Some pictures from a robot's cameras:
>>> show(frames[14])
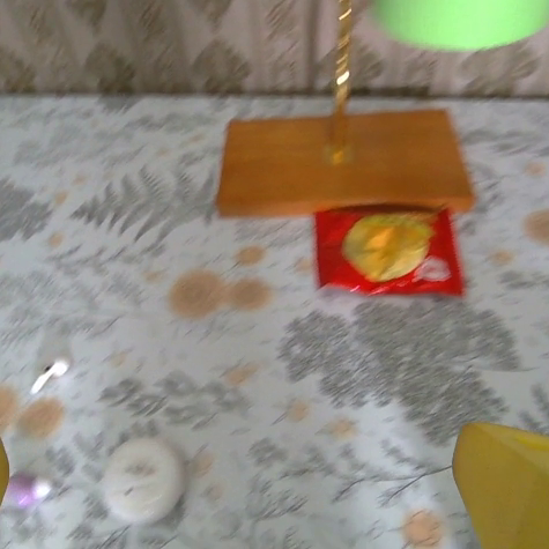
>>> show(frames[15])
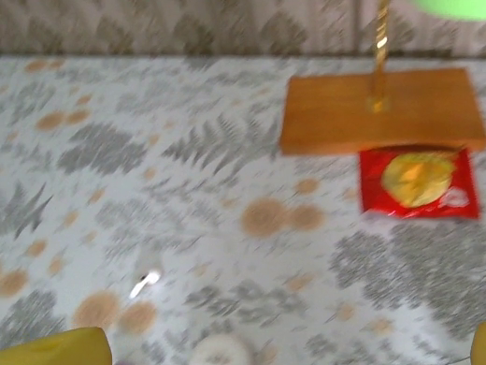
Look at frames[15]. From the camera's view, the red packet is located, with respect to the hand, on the right.
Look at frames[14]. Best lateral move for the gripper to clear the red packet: left.
